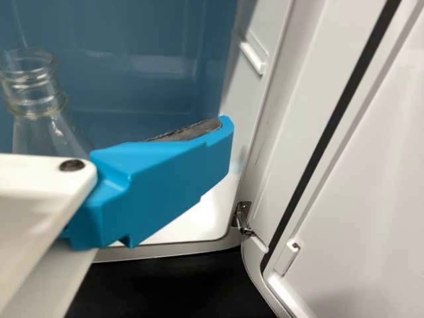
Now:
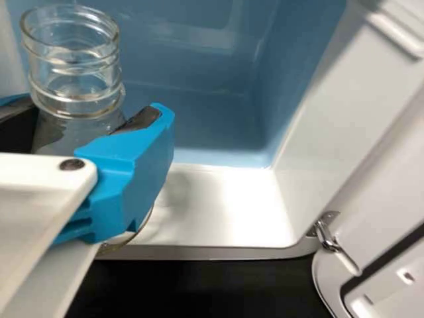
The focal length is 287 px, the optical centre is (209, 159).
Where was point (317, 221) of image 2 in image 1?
[236, 212]
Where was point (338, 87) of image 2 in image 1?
[234, 99]
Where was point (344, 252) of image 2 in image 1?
[256, 234]
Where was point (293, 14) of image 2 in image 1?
[212, 43]
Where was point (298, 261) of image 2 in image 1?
[233, 251]
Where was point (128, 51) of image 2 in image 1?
[81, 83]
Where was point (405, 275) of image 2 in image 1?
[293, 245]
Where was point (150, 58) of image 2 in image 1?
[101, 87]
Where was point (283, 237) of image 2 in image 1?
[215, 230]
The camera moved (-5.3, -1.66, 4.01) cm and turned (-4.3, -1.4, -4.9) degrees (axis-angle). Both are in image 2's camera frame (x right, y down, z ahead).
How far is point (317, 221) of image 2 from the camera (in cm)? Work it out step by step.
Match in image 1: (236, 212)
Lens distortion: small
Without the rotation = (236, 212) rotated by (4.3, 1.4, 4.9) degrees = (239, 192)
Parallax in x = 239 - 317 = -78 px
Pixels from centre = 239 - 209 = 30 px
Depth = (focal length · move right - pixels from centre · move ahead) / parallax = (287 · (-5.3) - 30 · 4.01) / (-78) = (-1521.1 - 120.3) / (-78) = -1641.4 / (-78) = 21.0 cm
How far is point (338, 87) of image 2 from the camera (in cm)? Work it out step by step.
Match in image 1: (234, 99)
Lens distortion: small
Without the rotation = (234, 99) rotated by (4.3, 1.4, 4.9) degrees = (248, 79)
Parallax in x = 248 - 338 = -90 px
Pixels from centre = 248 - 209 = 39 px
Depth = (focal length · move right - pixels from centre · move ahead) / parallax = (287 · (-5.3) - 39 · 4.01) / (-90) = (-1521.1 - 156.39) / (-90) = -1677.49 / (-90) = 18.6 cm
